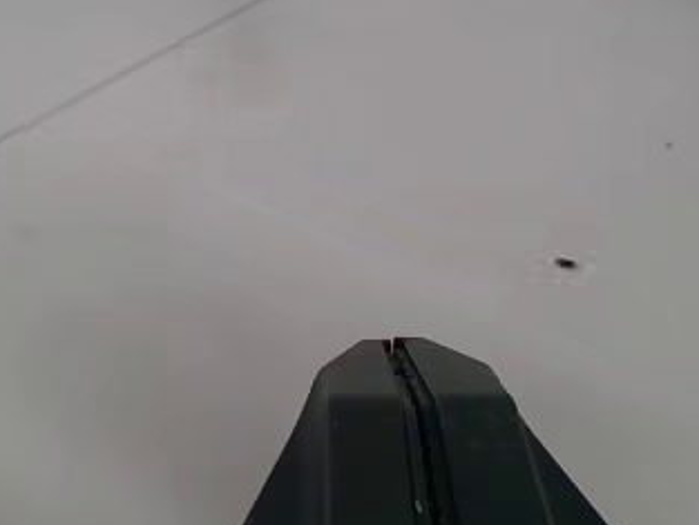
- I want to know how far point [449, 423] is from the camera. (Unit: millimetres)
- About 73 millimetres
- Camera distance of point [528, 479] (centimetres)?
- About 7 centimetres
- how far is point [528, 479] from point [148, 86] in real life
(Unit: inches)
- About 8 inches
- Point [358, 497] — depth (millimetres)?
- About 66 millimetres
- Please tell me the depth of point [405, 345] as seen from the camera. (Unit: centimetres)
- About 9 centimetres
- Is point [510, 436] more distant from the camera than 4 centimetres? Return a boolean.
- True
